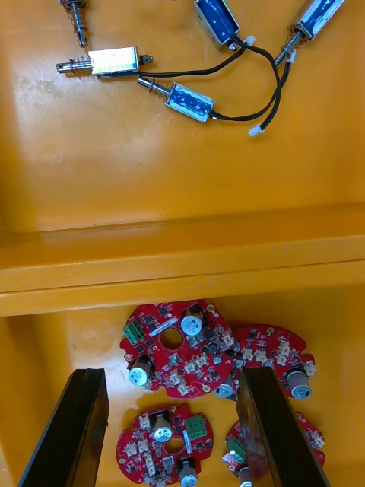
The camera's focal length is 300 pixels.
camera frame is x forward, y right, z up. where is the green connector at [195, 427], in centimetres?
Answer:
27.0, 1.9, -17.4
